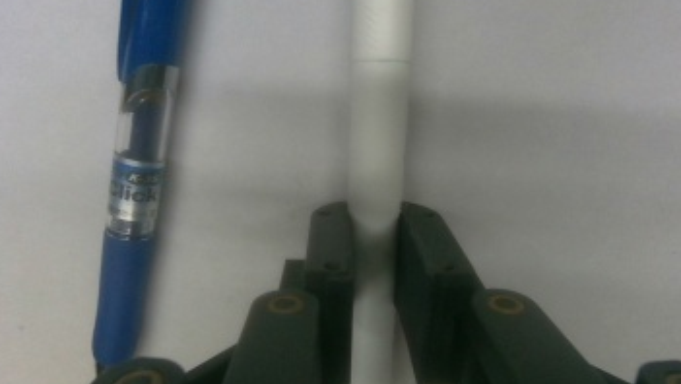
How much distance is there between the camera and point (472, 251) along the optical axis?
0.363ft

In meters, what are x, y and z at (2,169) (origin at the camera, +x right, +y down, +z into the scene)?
(-0.091, -0.006, 0.112)

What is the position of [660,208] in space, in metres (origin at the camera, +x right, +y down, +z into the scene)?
(0.080, 0.004, 0.105)

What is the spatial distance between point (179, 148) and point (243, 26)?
0.113 ft

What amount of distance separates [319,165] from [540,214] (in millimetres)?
57

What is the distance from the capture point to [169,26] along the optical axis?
9.4 centimetres

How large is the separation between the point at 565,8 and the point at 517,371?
0.267 ft

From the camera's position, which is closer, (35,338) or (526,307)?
(526,307)

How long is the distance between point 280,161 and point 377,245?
0.118 ft

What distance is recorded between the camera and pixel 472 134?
0.339 ft

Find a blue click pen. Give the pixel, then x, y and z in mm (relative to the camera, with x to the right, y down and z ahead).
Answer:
(138, 169), at (-48, -5, 100)

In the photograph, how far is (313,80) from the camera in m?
0.10

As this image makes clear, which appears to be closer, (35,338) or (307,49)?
(307,49)

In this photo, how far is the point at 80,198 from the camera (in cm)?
11.3

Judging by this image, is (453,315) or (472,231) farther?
(472,231)

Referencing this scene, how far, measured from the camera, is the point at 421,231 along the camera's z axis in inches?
3.16

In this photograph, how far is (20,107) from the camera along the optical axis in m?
0.11

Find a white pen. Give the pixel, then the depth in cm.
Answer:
[377, 121], 8.0 cm

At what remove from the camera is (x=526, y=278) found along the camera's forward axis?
0.366 feet
